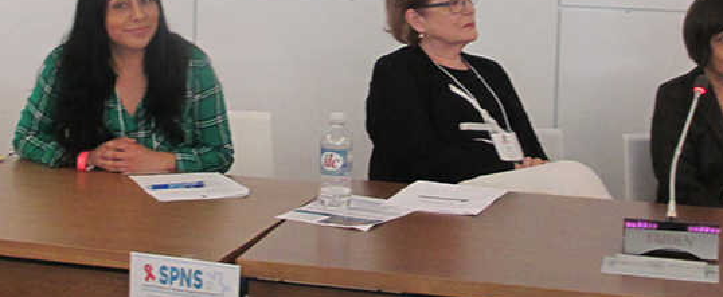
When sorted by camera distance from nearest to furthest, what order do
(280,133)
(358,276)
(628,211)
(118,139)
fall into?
1. (358,276)
2. (628,211)
3. (118,139)
4. (280,133)

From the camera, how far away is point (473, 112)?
9.58 ft

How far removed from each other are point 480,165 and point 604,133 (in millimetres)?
1085

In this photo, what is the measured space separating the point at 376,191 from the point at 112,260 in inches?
30.9

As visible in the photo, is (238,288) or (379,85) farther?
(379,85)

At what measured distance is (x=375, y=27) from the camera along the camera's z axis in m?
3.73

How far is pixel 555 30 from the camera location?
3.63m

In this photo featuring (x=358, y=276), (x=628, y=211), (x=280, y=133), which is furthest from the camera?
(x=280, y=133)

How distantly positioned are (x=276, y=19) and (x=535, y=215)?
6.38 ft

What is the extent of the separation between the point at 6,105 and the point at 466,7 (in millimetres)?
2043

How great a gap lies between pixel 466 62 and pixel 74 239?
1.61 meters

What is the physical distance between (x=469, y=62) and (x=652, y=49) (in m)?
0.90

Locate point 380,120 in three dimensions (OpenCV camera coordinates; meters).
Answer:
(0.06, -0.08, 2.87)

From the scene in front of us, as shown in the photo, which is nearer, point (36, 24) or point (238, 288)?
point (238, 288)

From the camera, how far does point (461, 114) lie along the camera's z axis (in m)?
2.90

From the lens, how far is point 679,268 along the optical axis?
5.40 ft

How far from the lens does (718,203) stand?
114 inches

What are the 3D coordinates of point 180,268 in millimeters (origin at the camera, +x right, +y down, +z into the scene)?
(-295, 195, 1626)

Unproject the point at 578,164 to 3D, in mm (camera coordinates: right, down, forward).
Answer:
(551, 41, 2516)

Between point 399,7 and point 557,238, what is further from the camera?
point 399,7

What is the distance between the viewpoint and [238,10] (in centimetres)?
380

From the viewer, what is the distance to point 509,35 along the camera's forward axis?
3.66m

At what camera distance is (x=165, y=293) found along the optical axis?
1.64 metres
